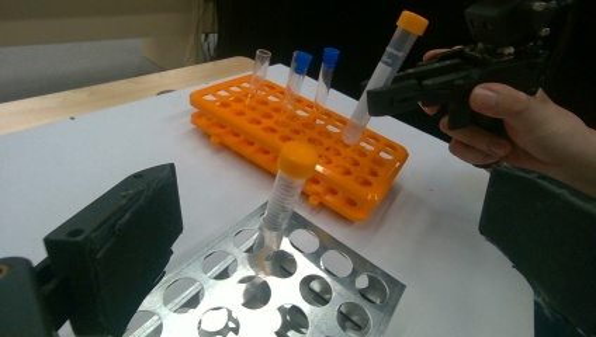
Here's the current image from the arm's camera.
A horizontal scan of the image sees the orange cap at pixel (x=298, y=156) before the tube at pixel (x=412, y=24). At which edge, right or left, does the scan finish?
right
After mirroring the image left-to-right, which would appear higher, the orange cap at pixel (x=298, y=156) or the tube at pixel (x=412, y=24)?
the tube
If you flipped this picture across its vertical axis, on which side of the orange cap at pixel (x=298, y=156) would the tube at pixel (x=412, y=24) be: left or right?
left
